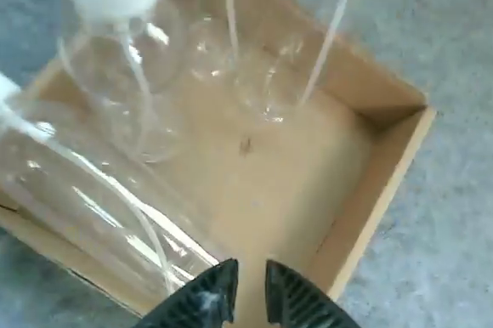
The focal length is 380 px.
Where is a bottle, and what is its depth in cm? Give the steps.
Location: (93, 195)
Edge pixels: (64, 237), (128, 158)
Span in pixels = sqrt((128 - 64)**2 + (237 - 158)**2) = 102 px
True span ~ 4.8 cm
Depth = focal length * true span / span in pixels = 380 * 4.8 / 102 = 17.9 cm
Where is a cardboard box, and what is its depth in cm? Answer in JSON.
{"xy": [308, 190], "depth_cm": 21.1}
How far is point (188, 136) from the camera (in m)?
0.202
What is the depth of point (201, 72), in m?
0.209
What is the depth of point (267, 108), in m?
0.214
